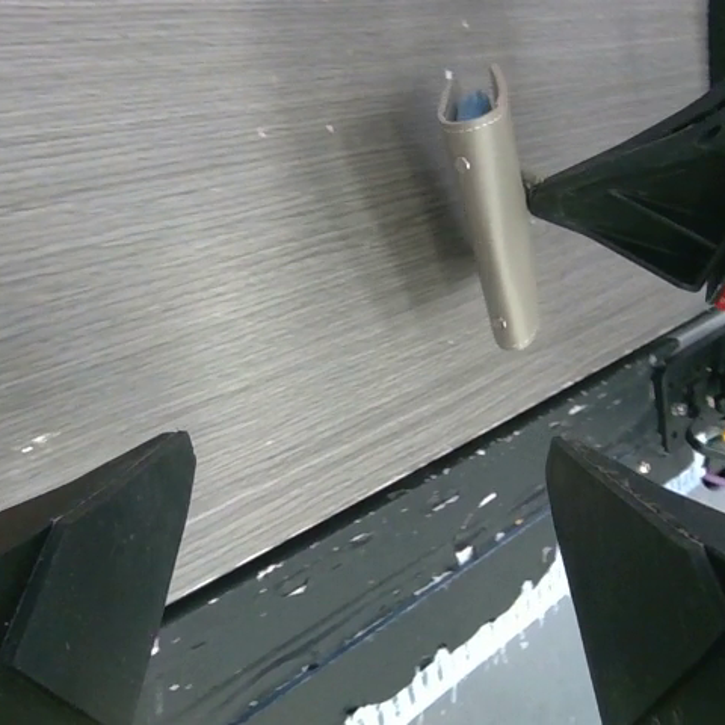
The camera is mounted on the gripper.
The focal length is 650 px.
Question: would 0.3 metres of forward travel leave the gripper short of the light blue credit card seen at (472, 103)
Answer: No

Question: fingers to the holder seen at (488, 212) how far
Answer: ~0.140 metres

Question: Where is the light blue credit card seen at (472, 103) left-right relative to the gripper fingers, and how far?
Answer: 0.041 metres right

